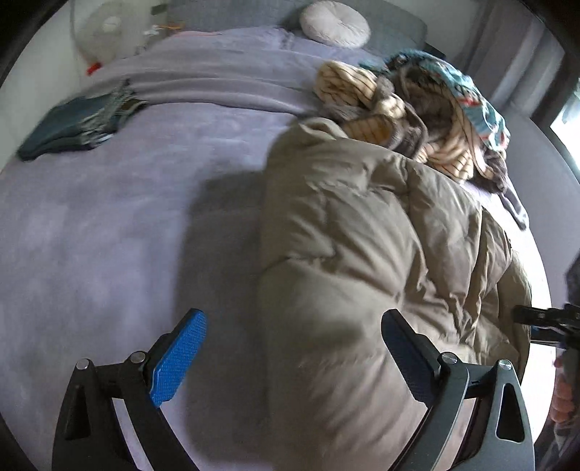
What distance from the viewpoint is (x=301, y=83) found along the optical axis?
1.523ft

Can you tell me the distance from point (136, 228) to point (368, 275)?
24.9 centimetres

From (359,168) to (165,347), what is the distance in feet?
0.544

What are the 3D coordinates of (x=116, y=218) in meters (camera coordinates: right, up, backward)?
(-0.222, 0.037, -0.217)

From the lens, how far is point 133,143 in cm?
28.9

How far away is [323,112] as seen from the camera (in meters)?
0.339

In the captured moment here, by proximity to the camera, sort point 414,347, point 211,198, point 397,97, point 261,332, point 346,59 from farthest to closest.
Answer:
point 346,59, point 397,97, point 211,198, point 261,332, point 414,347

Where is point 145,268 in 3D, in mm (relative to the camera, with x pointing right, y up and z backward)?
(-157, -22, -201)

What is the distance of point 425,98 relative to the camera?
34.8 centimetres

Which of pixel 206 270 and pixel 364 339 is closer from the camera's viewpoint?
pixel 364 339

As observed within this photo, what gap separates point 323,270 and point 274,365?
6.6cm

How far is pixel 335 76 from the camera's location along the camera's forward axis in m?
0.353

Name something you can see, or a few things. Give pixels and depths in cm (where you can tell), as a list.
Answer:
- lilac bedspread (108, 232): 20.6 cm
- fan (105, 32)
- beige puffer jacket (366, 261): 13.2 cm
- folded dark garment (73, 123)
- round cushion (334, 21)

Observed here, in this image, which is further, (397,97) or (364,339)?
(397,97)

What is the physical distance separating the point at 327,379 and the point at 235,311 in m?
0.123

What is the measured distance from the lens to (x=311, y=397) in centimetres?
10.4

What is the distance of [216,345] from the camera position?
187mm

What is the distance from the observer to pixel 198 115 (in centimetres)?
34.8
